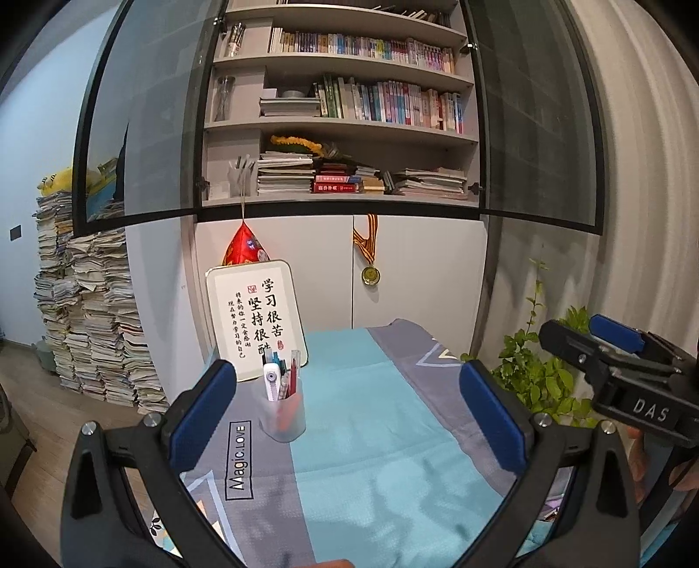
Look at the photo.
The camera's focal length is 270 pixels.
The estimated depth of the surface at x=241, y=292 from the camera is 53 centimetres.
distance from the surface at x=241, y=292 to the surface at x=270, y=384 is roughly 24 centimetres
The depth of the surface at x=357, y=512 is 24 centimetres.
The distance between the lens and the surface at x=557, y=332 is 12 centimetres.
Comparing the surface at x=270, y=384 and the surface at x=343, y=273, the smaller distance from the camera belongs to the surface at x=270, y=384.
The distance from the camera to the surface at x=164, y=268 is 69 centimetres.
From the surface at x=164, y=268 to the surface at x=557, y=332 it is 92 centimetres.
